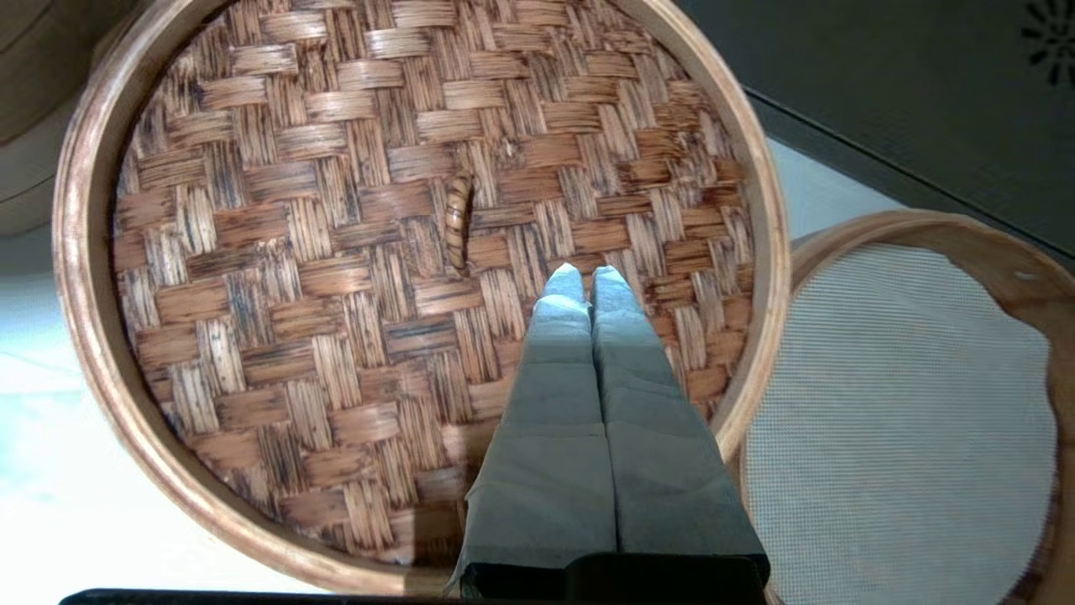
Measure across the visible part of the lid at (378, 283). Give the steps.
True size ≈ 24.5 cm
Endpoints: (116, 283), (752, 283)
Size in the image = 752 - 116 = 636 px
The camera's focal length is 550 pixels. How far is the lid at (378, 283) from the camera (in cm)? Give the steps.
Distance = focal length · true size / size in the image = 550 · 24.5 / 636 = 21.2 cm
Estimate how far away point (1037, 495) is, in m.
0.33
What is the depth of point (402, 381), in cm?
19.4
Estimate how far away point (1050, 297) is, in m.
0.31
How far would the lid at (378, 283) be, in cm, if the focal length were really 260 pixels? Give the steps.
Distance = focal length · true size / size in the image = 260 · 24.5 / 636 = 10.0 cm
